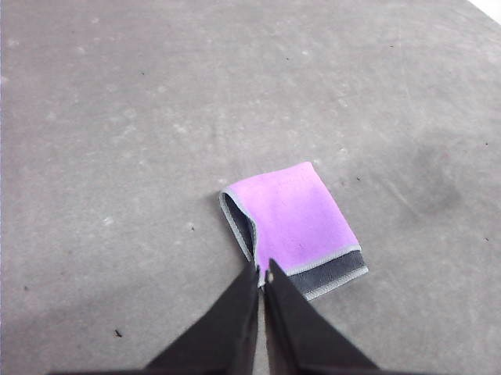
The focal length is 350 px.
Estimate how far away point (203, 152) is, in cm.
42.1
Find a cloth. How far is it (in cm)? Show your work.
Position in the image: (284, 216)
Opposite edges: (263, 173), (323, 293)
Size in the image = √((323 − 263)² + (293 − 173)²) = 134 px
Real size ≈ 13.6 cm
Depth = focal length × real size / size in the image = 350 × 13.6 / 134 = 35.5 cm
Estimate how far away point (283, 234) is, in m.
0.365
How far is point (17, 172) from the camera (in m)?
0.356
